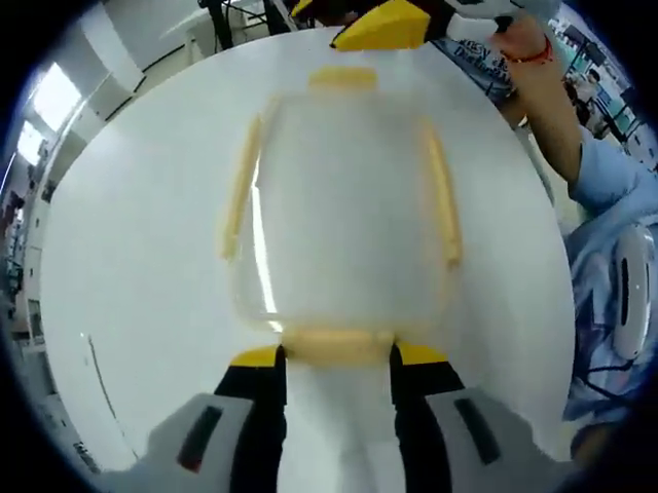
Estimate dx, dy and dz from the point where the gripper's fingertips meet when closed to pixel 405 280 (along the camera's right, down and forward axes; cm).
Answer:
(4.5, -2.9, 0.0)

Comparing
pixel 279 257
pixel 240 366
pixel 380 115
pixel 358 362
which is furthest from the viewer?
pixel 380 115

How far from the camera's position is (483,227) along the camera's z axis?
0.433 ft

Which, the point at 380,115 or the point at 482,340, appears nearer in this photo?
the point at 482,340

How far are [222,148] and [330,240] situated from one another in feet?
0.41

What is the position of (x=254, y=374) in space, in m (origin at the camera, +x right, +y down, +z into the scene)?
(-0.032, 0.052, 0.072)

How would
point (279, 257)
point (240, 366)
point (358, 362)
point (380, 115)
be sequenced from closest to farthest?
point (240, 366)
point (358, 362)
point (279, 257)
point (380, 115)

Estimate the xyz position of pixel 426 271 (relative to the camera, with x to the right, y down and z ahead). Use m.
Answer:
(0.057, 0.016, 0.126)

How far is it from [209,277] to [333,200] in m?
0.10

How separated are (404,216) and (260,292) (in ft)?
0.34

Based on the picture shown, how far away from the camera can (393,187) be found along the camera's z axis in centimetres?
14.0

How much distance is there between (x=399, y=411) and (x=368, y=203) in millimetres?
119

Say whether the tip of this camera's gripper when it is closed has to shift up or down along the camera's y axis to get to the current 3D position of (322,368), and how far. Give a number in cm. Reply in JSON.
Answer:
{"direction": "down", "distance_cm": 2.2}

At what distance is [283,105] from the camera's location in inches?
6.53

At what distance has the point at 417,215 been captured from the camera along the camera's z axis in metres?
0.14

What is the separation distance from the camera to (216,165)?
151 mm

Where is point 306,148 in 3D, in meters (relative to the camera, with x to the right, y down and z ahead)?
(-0.021, -0.073, 0.151)

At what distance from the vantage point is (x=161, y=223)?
140mm

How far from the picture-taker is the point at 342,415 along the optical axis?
0.10 meters

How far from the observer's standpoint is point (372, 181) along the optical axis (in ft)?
0.47

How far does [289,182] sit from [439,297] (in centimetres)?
12.5

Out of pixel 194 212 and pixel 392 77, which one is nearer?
pixel 194 212

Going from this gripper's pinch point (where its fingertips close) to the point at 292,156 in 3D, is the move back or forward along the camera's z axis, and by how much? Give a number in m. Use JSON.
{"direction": "forward", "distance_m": 0.025}

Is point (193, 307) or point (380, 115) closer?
point (193, 307)

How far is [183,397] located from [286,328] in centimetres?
11.4

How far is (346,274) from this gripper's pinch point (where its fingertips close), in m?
0.04

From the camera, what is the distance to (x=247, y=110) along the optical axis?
16.7 centimetres
